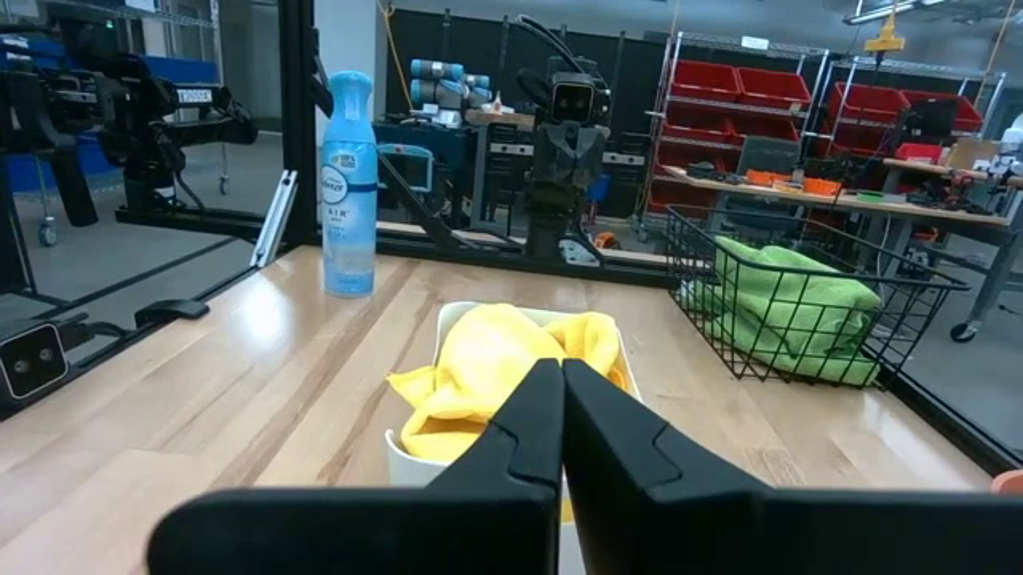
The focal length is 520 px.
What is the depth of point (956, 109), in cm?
353.9
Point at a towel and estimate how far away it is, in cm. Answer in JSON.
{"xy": [804, 326], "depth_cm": 51.7}
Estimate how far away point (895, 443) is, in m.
0.43
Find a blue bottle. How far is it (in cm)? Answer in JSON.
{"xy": [346, 162], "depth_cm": 54.1}
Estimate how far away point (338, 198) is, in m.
0.55
